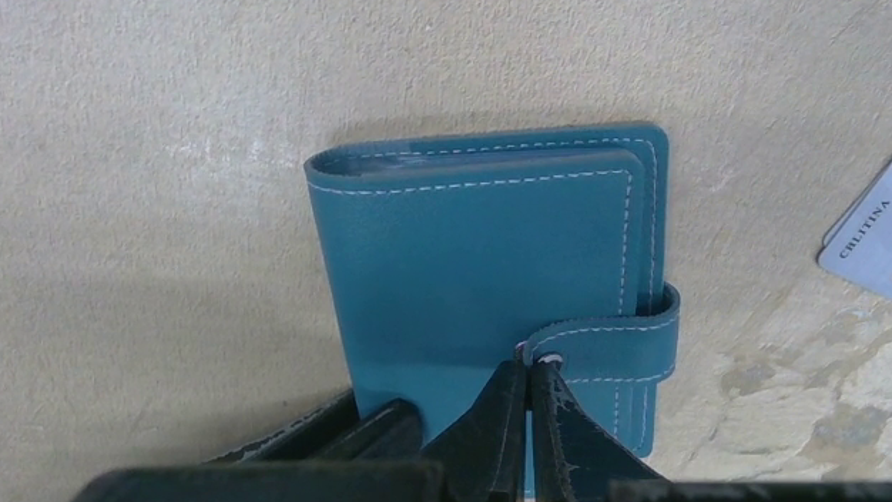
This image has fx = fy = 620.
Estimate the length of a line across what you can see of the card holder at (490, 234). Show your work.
True span: about 8.3 cm
Opposite edges: (335, 309), (672, 286)
Span in the image = sqrt((672 - 335)^2 + (309 - 286)^2) = 338 px
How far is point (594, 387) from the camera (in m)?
0.161
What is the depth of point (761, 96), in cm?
14.2
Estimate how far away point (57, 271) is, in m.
0.149
